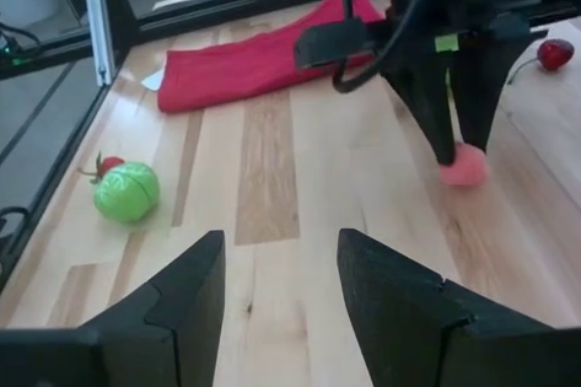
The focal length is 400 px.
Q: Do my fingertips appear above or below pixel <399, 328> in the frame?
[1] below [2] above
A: [2]
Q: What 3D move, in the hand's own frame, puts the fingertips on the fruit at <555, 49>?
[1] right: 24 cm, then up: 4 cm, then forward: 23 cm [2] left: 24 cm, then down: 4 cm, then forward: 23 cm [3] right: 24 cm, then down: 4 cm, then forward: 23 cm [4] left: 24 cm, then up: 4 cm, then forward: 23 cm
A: [1]
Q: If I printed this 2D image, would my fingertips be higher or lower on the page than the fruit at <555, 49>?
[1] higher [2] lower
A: [2]
